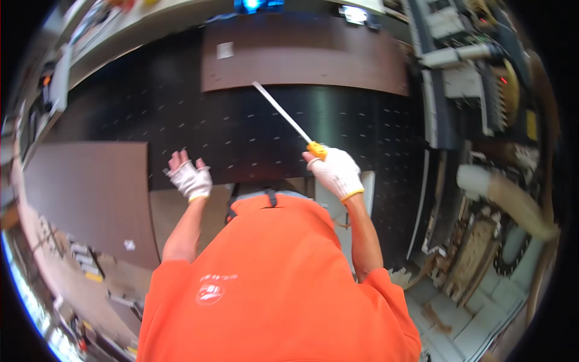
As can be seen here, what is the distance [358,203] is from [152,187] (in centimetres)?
68.7

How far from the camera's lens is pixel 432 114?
0.448 m

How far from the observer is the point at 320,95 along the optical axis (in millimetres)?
579

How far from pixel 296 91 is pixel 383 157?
423 mm

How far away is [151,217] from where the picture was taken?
57.8 centimetres

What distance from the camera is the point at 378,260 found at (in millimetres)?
377

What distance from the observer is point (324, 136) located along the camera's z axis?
0.620 metres

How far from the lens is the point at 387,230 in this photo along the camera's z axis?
0.748 meters

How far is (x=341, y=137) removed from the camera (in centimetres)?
62.8

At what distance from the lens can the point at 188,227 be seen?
0.434 meters

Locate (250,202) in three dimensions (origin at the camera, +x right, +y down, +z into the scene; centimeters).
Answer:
(-9.7, 6.4, 55.6)

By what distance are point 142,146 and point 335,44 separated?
30.94 inches

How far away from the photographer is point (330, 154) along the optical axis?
1.303 ft

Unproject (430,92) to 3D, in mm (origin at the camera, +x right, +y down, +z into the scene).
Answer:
(512, -304, 430)

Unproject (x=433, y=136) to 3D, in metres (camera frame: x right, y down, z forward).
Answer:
(0.513, -0.151, 0.461)

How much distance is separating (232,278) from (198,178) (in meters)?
0.402

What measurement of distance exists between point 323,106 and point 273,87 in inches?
7.09
